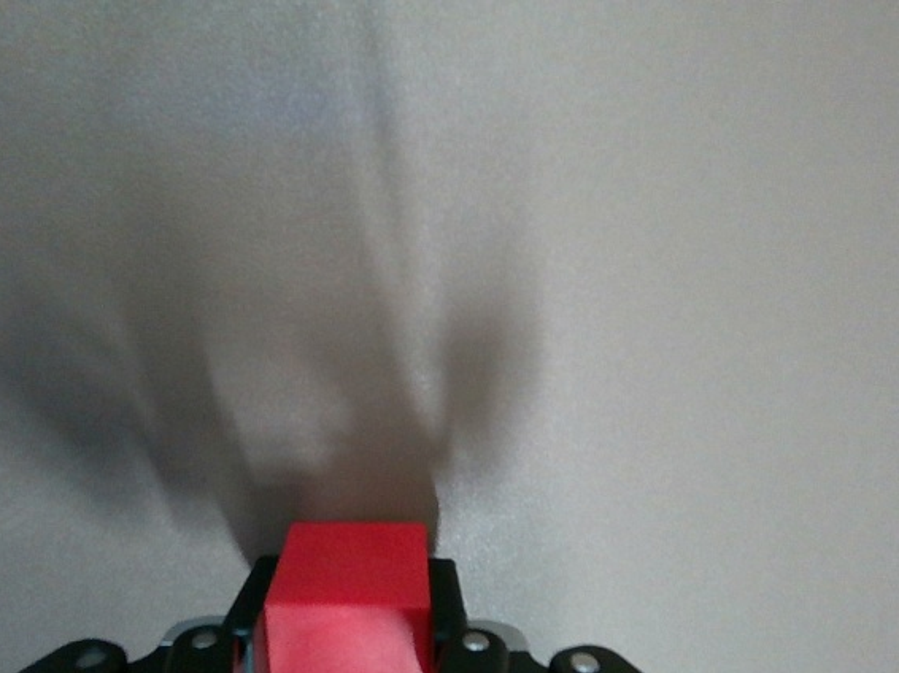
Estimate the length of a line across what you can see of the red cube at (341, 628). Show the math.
Real span ≈ 3.3 cm
Opposite edges: (267, 628), (429, 628)
Span in the image = 429 - 267 = 162 px
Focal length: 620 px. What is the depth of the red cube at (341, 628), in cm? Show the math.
Distance from the camera = focal length * real span / span in the image = 620 * 3.3 / 162 = 12.6 cm
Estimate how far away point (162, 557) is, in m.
0.156
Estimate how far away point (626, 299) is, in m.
0.141
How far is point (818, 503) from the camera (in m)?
0.166
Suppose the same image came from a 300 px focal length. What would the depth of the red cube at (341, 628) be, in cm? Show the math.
Distance from the camera = focal length * real span / span in the image = 300 * 3.3 / 162 = 6.1 cm
